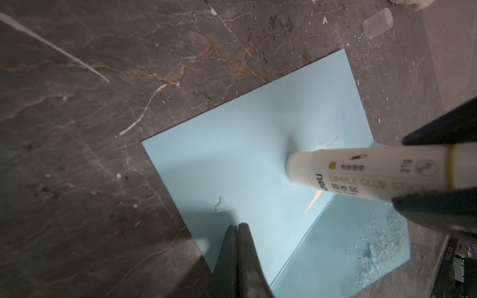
If you stood behind the lens, would the white glue stick located at (376, 173) be on your right compared to the light blue envelope located at (219, 156)?
(A) yes
(B) no
Answer: (A) yes
Would a block dropped immediately to the image-left of the white glue stick located at (376, 173) crowd the space between the white glue stick located at (376, 173) and the light blue envelope located at (219, 156)?
(A) no
(B) yes
Answer: (B) yes
